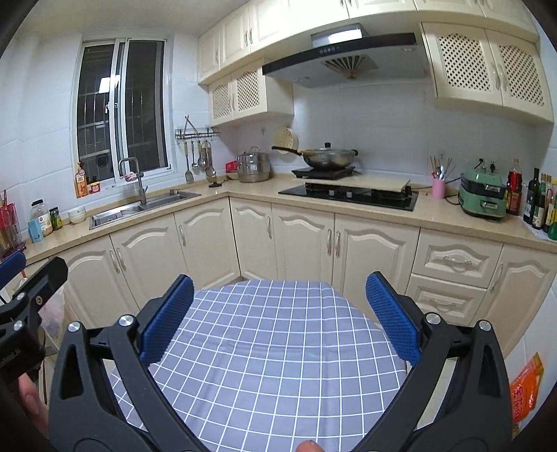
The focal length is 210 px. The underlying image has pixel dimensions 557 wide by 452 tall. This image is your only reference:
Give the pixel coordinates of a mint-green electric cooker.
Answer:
(482, 196)

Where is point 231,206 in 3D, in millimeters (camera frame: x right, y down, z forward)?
(-340, -56, 1493)

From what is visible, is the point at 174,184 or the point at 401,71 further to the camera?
the point at 174,184

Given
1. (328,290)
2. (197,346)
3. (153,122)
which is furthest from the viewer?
(153,122)

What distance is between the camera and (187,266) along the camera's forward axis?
129.6 cm

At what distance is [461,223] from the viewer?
620mm

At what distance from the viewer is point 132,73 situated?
3.987 feet

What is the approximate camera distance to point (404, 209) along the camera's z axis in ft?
2.706

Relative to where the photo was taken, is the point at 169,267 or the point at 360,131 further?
the point at 360,131

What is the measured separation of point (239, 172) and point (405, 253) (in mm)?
1419

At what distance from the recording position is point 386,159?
124.6cm

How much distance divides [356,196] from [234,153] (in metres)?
1.459

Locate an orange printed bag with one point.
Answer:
[527, 389]

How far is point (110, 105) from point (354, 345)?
2075 mm

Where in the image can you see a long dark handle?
(286, 149)

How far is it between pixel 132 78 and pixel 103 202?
3.551 feet

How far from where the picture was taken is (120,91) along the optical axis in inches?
46.88

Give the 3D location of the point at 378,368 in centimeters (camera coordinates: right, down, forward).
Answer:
(17.2, 27.0, 27.5)

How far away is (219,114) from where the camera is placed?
68.59 inches

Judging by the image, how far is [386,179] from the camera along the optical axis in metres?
1.117
